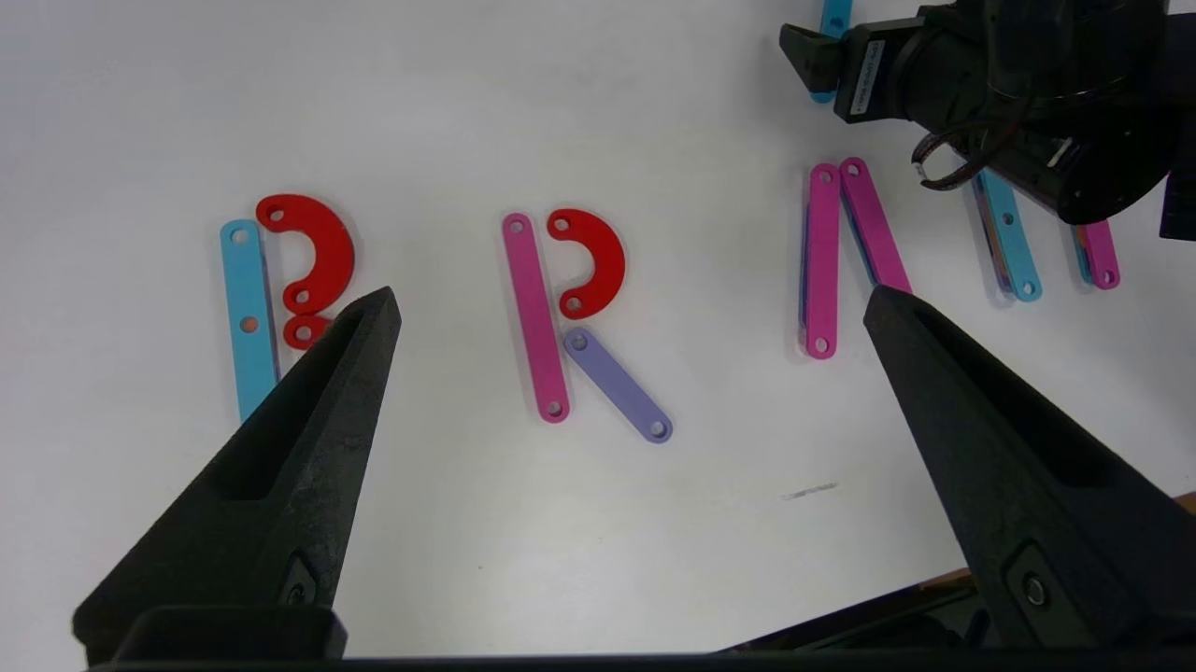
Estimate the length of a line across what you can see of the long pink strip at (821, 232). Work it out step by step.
Real size ≈ 13.2 cm
Edges: (818, 358), (823, 164)
Size in the image = √((823 − 818)² + (358 − 164)²) = 194 px
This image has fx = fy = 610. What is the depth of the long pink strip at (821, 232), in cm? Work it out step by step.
Distance from the camera = focal length × real size / size in the image = 610 × 13.2 / 194 = 41.5 cm
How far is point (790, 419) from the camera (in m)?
0.38
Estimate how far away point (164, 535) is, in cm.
7.0
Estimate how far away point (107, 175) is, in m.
0.34
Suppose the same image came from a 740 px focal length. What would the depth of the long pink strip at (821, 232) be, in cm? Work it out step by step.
Distance from the camera = focal length × real size / size in the image = 740 × 13.2 / 194 = 50.4 cm
